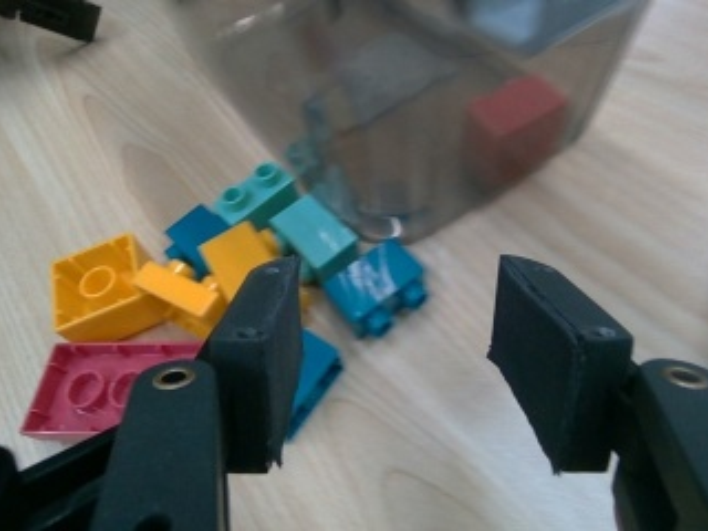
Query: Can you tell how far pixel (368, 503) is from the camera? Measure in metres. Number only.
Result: 0.141
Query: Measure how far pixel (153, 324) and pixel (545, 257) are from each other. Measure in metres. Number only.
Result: 0.148
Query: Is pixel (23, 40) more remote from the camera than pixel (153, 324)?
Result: Yes.
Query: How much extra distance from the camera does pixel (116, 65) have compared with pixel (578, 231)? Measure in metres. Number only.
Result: 0.105
